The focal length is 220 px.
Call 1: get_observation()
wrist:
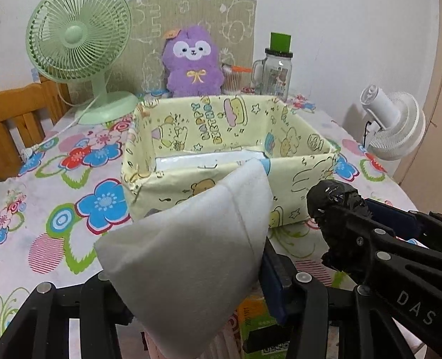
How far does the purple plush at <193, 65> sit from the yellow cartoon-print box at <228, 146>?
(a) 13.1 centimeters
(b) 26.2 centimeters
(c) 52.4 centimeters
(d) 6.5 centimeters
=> b
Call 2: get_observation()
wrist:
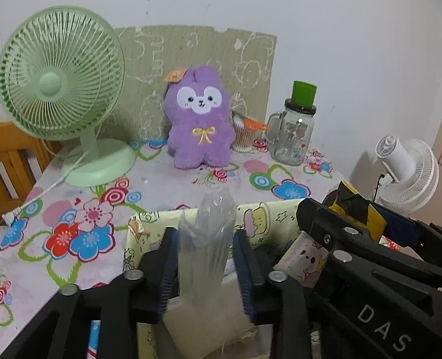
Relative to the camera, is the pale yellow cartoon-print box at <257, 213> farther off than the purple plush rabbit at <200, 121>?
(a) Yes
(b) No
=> b
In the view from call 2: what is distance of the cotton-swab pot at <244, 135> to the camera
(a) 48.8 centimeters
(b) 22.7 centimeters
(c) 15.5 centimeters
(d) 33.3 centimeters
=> a
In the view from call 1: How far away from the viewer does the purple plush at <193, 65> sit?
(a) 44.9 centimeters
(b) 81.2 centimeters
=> a
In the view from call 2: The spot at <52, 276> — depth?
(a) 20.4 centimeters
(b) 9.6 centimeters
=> a
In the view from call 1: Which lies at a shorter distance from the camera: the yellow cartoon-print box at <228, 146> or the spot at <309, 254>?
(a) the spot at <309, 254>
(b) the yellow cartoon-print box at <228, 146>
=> a
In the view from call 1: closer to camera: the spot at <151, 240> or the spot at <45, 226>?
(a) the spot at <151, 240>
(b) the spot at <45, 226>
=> a
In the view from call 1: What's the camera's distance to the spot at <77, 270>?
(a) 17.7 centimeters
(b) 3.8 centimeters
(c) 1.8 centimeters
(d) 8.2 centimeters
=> a
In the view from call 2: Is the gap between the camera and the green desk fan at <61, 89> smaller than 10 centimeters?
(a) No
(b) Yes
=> a
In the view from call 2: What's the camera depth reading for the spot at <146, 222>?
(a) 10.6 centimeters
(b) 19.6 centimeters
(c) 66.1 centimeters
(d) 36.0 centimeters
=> b
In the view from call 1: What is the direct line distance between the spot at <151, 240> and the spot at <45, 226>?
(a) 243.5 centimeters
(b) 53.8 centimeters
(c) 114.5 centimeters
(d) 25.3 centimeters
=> d
